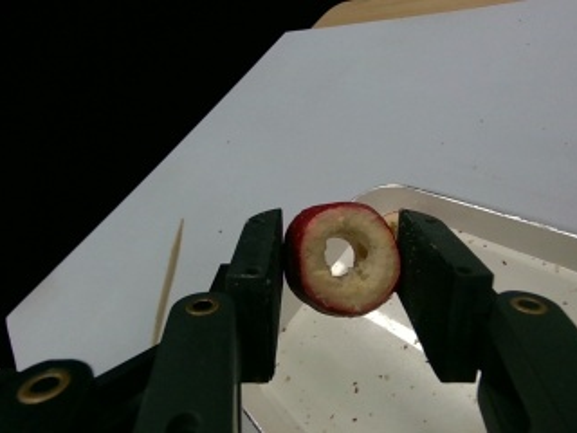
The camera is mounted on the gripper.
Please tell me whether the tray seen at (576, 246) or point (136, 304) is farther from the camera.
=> Point (136, 304)
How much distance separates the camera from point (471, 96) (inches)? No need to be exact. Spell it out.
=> Eleven inches
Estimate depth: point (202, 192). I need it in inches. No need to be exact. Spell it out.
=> Sixteen inches
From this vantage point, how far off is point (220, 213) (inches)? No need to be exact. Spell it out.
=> Fourteen inches
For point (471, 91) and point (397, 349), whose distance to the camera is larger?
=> Point (471, 91)
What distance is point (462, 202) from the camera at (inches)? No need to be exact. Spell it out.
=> Eight inches
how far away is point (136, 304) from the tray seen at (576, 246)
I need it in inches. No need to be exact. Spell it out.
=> Twelve inches
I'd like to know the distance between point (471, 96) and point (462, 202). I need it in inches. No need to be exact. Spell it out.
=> Five inches
